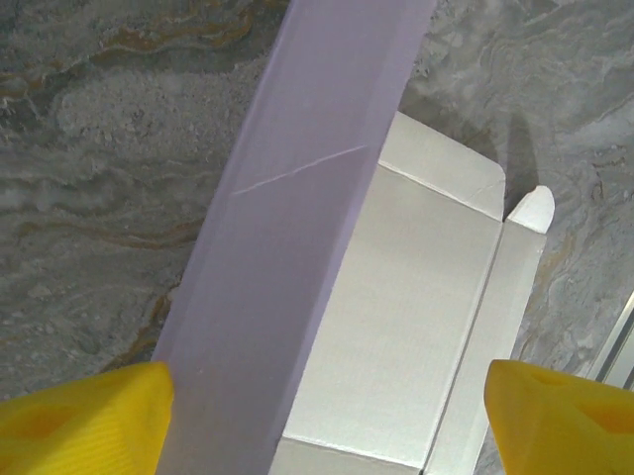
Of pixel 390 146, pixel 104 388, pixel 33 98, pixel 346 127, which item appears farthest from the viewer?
pixel 390 146

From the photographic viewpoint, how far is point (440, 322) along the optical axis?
0.28m

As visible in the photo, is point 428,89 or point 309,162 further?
point 428,89

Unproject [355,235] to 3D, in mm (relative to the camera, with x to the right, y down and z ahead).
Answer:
(22, -2, 257)

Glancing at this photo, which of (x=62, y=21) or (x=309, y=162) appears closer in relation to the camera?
(x=309, y=162)

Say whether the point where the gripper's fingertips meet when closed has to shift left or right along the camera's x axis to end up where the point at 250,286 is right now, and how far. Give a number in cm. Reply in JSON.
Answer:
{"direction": "left", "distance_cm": 2.0}

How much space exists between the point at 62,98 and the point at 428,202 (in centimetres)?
23.2

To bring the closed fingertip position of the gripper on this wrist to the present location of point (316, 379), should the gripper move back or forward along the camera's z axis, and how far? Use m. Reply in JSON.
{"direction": "forward", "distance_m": 0.158}

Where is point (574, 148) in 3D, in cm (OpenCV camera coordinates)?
(20.2, -7.2, 30.8)

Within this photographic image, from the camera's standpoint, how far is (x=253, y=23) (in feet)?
0.79

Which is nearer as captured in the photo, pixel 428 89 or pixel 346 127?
pixel 346 127

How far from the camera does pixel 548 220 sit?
0.29 meters

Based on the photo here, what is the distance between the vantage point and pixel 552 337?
30.3cm

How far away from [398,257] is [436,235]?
0.03 metres

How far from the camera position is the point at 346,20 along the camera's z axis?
0.372ft

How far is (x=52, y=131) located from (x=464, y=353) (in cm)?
29.7

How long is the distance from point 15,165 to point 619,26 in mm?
449

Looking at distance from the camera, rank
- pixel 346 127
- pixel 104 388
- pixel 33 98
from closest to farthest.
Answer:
pixel 104 388, pixel 346 127, pixel 33 98

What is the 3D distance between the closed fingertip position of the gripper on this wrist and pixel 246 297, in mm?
30

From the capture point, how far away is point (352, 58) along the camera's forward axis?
10.9cm

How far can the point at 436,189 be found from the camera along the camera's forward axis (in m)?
0.27

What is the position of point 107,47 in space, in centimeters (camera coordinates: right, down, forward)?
(-12.2, -10.9, 21.8)

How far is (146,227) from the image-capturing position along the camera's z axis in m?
0.22

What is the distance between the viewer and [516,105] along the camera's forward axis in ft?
0.96

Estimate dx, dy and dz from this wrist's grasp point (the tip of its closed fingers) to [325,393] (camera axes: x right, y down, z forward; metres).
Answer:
(0.001, 0.066, 0.160)

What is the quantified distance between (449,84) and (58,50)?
0.805ft

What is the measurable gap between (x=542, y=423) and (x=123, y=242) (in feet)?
0.71
